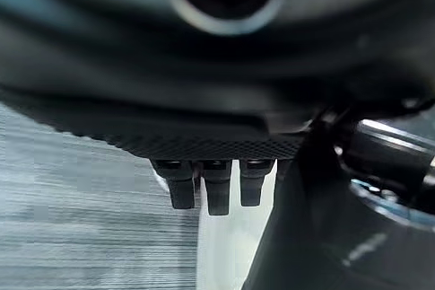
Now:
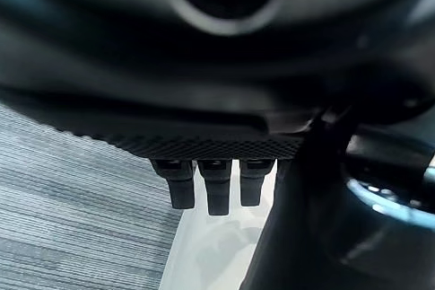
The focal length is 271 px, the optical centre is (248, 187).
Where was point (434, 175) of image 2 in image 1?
on the gripper
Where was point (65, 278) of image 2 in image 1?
out of view
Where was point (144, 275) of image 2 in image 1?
[178, 272]
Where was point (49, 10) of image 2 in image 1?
on the gripper
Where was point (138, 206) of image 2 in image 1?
[158, 214]
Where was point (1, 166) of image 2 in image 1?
[30, 204]
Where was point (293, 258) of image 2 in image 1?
on the gripper
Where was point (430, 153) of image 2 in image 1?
on the gripper
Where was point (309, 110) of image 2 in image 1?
on the gripper
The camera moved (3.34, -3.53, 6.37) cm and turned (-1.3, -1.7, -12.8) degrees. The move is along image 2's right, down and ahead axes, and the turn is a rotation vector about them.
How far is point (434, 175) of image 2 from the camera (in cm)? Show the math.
In image 1: it moves with the camera, so can't triangulate
Depth by eye ≈ 7.0 cm
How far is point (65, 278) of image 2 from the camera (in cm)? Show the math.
In image 1: out of view, so can't triangulate
Depth by eye ≈ 48.7 cm
